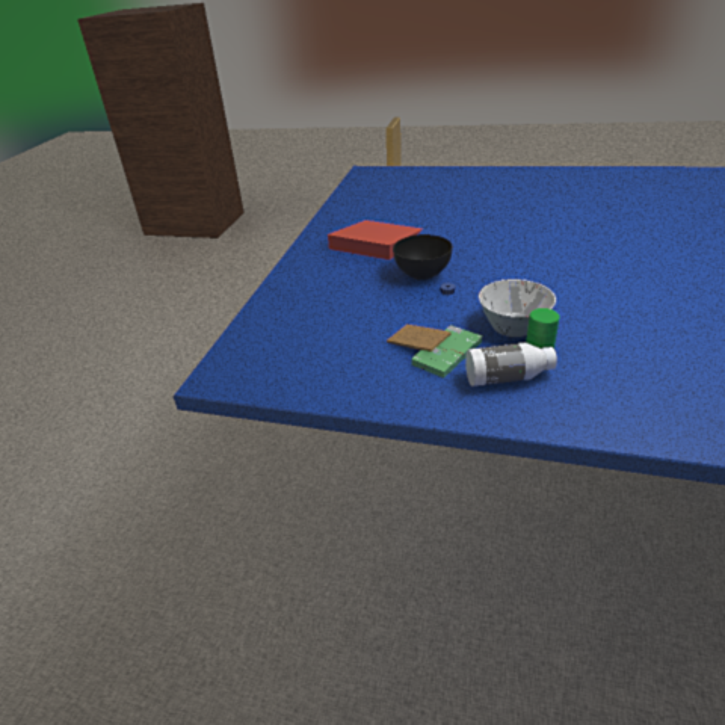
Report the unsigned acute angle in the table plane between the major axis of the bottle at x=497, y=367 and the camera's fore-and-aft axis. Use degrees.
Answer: approx. 86 degrees
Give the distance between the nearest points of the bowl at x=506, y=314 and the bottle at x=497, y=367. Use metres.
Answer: approx. 0.053 metres
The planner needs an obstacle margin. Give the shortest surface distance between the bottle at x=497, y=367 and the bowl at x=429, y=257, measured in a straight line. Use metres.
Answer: approx. 0.247 metres
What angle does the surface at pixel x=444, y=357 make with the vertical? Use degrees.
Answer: approx. 89 degrees
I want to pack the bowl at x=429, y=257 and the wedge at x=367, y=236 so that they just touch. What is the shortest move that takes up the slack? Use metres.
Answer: approx. 0.039 metres
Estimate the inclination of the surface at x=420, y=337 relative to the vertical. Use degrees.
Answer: approx. 80 degrees
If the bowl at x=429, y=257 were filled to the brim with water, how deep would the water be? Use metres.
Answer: approx. 0.050 metres
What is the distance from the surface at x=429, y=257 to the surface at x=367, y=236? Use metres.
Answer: approx. 0.151 metres
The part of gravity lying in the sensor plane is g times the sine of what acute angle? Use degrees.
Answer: approx. 54 degrees
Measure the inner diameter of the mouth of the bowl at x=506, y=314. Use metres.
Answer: approx. 0.109 metres
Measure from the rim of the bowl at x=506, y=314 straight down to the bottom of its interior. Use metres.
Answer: approx. 0.048 metres
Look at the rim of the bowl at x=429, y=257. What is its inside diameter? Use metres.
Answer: approx. 0.103 metres
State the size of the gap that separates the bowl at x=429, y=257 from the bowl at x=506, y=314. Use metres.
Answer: approx. 0.115 metres
